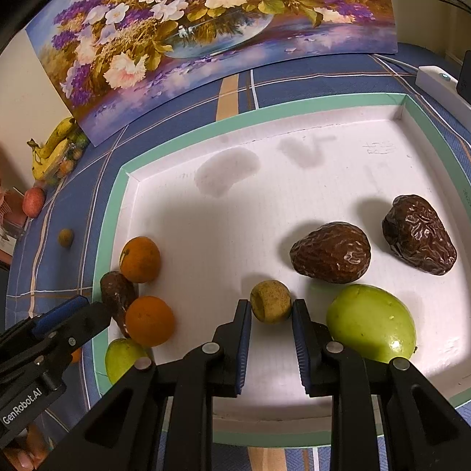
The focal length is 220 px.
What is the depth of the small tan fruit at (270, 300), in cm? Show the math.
Actual size ≈ 2.4 cm
Opposite edges: (266, 279), (275, 323)
Apparent size = √((275 - 266)² + (323 - 279)²) = 45 px
Depth = focal length × actual size / apparent size = 220 × 2.4 / 45 = 11.7 cm
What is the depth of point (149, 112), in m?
0.283
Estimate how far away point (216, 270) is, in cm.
15.1
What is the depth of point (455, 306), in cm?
10.3
